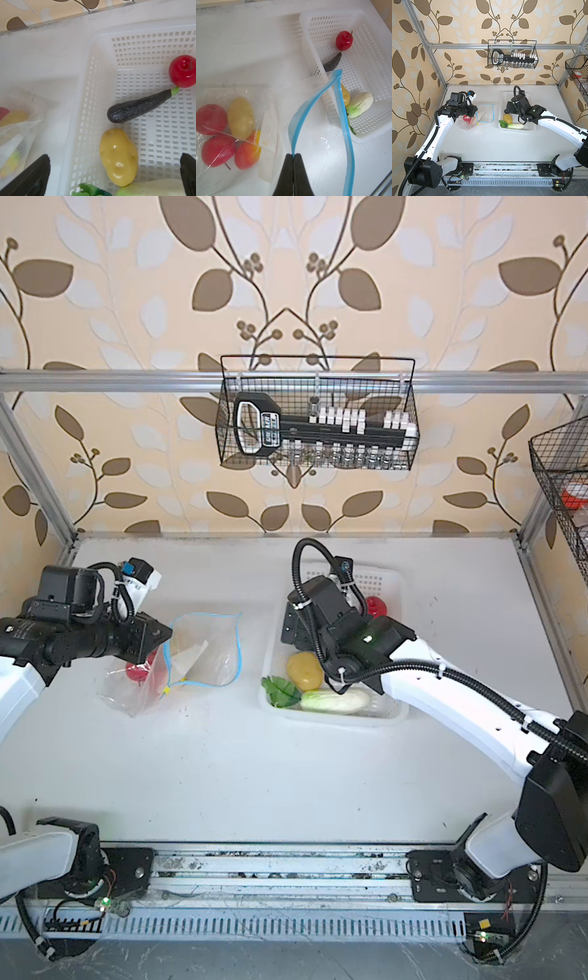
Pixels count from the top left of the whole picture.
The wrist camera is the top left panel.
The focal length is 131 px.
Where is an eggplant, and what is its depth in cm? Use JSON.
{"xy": [140, 106], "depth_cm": 26.6}
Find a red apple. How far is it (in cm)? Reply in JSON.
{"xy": [184, 71], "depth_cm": 25.3}
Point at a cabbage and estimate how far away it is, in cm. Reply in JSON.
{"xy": [150, 195], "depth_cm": 20.3}
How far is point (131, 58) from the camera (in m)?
0.309
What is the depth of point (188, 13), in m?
0.361
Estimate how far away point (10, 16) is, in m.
0.500
